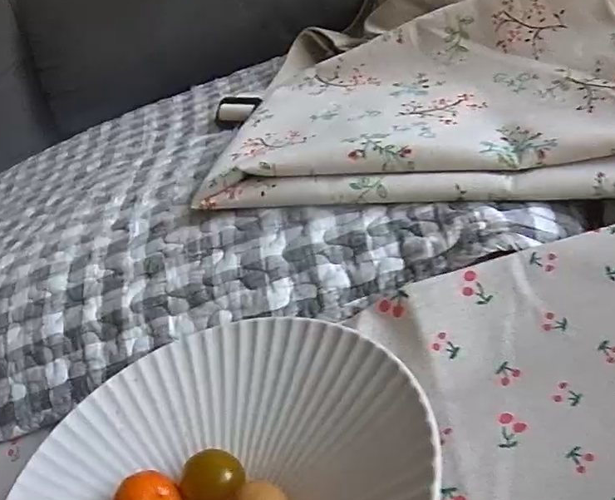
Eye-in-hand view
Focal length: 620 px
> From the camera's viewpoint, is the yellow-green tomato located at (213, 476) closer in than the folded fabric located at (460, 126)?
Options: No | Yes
Yes
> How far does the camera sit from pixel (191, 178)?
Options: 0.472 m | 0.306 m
0.472 m
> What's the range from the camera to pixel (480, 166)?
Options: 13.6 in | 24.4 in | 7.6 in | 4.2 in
13.6 in
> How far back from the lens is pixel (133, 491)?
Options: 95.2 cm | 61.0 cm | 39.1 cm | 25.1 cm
25.1 cm
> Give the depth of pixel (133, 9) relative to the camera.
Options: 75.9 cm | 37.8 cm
75.9 cm
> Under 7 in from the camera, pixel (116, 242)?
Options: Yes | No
No
